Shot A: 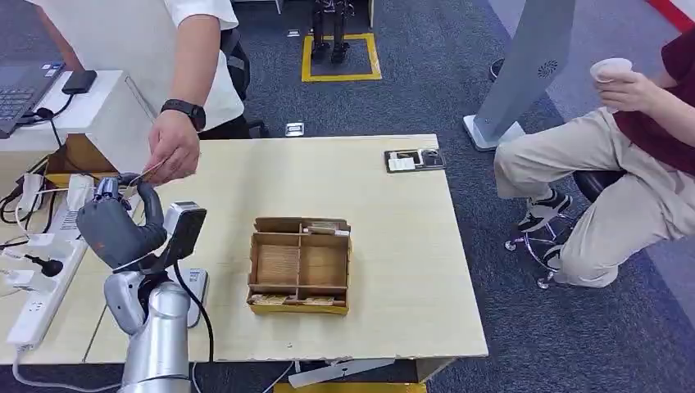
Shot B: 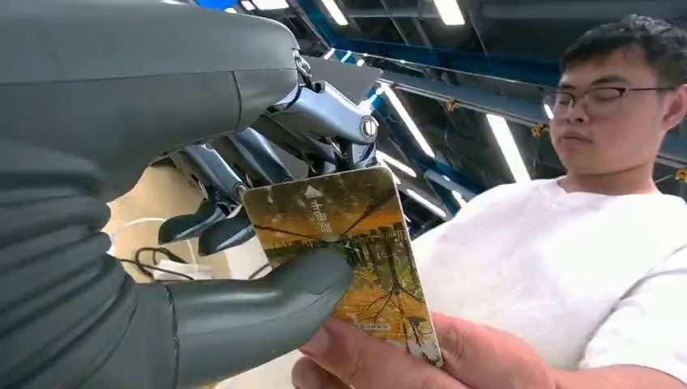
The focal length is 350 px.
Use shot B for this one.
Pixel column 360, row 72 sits 523mm from the camera.
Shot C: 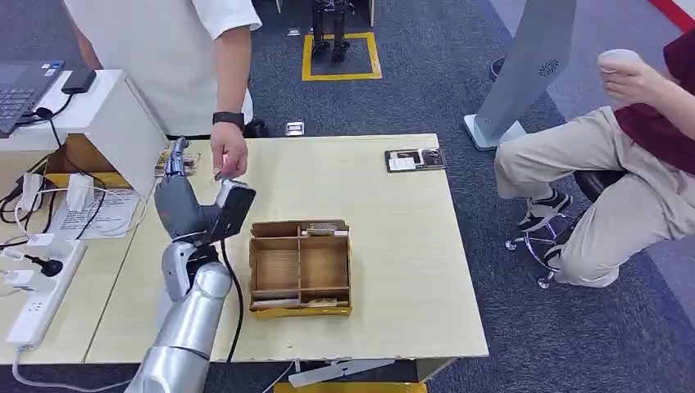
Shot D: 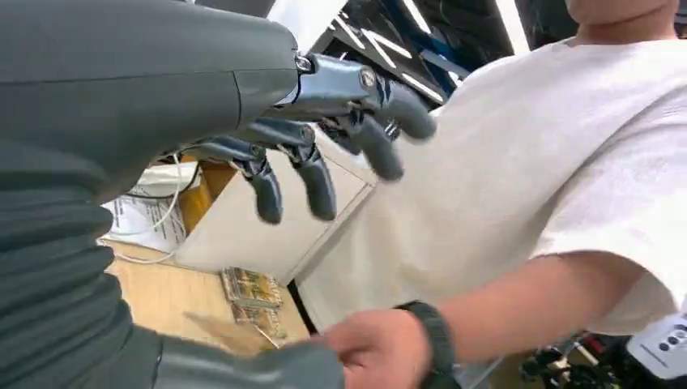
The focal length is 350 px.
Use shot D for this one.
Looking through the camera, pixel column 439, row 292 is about 487mm away.
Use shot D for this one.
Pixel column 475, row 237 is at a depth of 465mm.
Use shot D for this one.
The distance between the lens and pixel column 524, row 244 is 444mm.
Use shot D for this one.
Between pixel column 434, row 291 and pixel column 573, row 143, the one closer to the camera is pixel column 573, row 143.
